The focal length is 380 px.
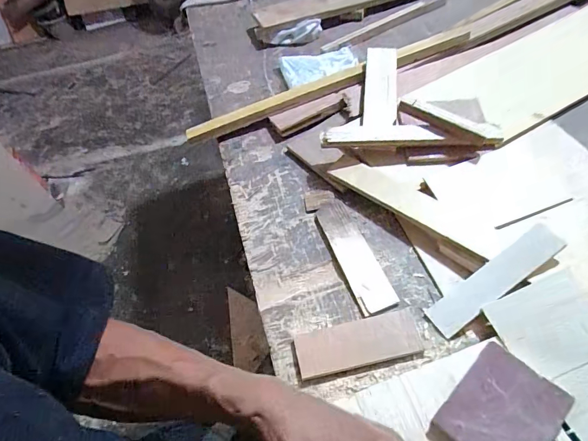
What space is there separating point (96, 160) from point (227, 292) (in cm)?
141.2

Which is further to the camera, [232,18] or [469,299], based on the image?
[232,18]

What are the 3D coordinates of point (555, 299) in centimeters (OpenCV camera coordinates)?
(27.1, 8.2, 39.4)

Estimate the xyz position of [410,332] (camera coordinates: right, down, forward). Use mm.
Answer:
(132, 127, 430)

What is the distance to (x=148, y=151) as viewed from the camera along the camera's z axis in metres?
2.199

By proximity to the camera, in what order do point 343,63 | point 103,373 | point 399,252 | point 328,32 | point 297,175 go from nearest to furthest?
point 103,373 → point 399,252 → point 297,175 → point 343,63 → point 328,32

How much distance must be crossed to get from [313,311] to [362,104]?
1.155 feet

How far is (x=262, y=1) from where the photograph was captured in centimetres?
106.1

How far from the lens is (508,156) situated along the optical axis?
1.827 ft

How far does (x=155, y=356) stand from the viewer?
0.298 m

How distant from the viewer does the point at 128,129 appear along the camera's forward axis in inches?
98.04

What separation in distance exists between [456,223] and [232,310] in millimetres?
1059

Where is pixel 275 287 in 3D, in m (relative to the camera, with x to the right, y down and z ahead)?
(-0.024, 0.087, 0.494)

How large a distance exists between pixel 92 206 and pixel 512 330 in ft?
6.764

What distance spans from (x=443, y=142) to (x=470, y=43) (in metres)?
0.291

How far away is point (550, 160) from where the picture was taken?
21.91 inches

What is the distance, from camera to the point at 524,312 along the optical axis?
39.9 centimetres

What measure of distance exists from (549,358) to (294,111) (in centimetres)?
52.4

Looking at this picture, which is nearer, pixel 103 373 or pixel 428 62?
pixel 103 373

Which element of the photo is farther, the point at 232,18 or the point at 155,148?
the point at 155,148

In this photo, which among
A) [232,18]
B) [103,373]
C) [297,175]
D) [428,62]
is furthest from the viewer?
[232,18]

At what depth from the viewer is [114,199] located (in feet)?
6.597

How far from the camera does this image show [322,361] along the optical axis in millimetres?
425
